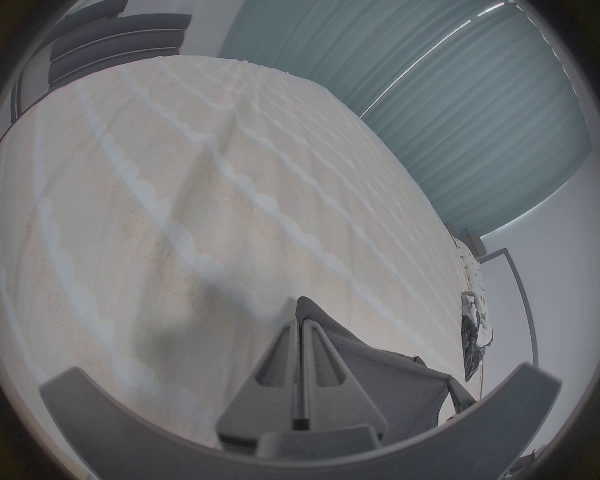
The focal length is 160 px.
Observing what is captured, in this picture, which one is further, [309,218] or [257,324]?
[309,218]

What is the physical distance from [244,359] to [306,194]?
0.163m

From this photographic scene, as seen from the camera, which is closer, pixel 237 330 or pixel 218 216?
pixel 237 330

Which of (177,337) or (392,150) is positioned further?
(392,150)

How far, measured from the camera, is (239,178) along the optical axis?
137 mm

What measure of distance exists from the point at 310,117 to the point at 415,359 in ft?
1.635

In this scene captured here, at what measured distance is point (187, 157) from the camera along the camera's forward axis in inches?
4.48

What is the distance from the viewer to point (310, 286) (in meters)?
0.133

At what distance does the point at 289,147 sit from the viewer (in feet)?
0.674

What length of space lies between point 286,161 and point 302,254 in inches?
4.64

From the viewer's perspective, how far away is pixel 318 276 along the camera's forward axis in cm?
14.2

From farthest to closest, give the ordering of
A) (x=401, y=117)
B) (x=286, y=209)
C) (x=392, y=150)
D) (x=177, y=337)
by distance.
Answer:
(x=392, y=150) > (x=401, y=117) > (x=286, y=209) > (x=177, y=337)

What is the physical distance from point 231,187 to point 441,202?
1.775 meters

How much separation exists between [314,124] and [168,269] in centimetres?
37.3

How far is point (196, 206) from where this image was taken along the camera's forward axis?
105 mm

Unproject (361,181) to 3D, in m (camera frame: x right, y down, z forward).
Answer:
(0.119, -0.114, 0.292)

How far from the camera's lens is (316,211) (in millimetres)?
176

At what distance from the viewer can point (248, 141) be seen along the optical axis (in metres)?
0.165

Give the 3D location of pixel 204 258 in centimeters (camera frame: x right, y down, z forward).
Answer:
(-6.1, 1.2, 9.6)

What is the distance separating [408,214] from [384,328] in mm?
370

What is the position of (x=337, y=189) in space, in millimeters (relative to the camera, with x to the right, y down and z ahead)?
(55, -73, 225)

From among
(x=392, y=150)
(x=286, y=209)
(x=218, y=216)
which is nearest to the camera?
(x=218, y=216)

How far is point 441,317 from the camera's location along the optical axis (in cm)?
28.6
